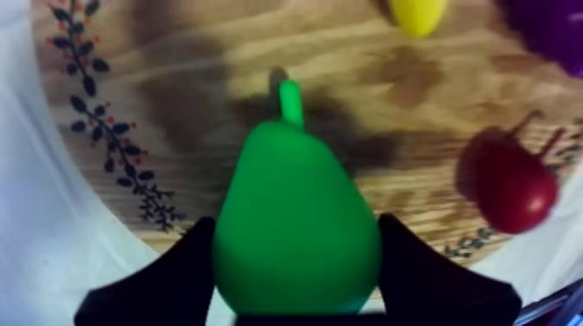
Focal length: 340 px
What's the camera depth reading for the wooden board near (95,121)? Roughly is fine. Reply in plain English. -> Around 14 centimetres.
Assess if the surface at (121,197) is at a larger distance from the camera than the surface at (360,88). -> Yes.
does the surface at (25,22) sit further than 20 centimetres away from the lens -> No.
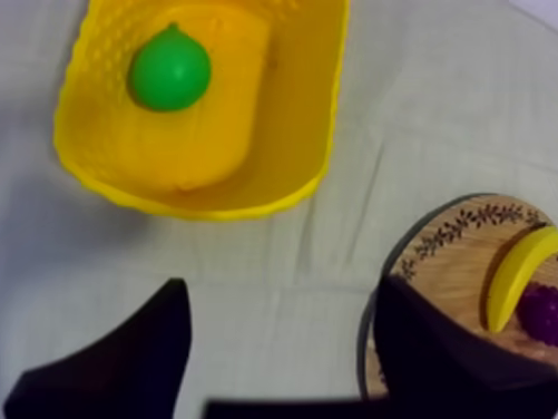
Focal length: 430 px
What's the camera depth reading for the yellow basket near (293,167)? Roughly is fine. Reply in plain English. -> Around 32 centimetres.
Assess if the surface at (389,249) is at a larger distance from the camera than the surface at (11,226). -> Yes.
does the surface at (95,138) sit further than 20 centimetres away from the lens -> Yes.
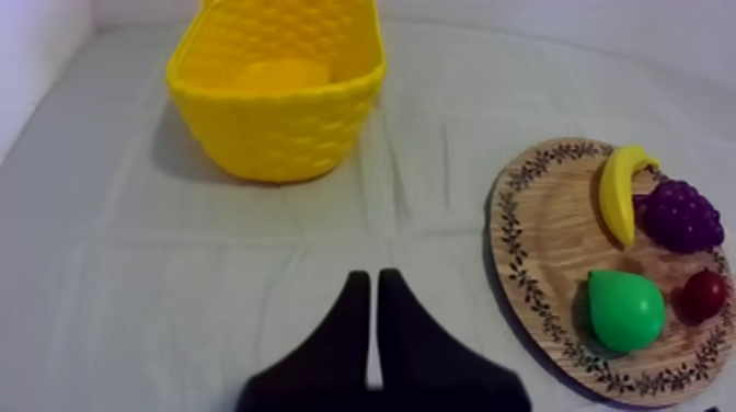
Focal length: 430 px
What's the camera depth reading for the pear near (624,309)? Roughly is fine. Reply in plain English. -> Around 29 centimetres.
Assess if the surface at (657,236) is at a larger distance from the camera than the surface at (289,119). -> Yes.
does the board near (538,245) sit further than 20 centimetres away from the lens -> Yes.
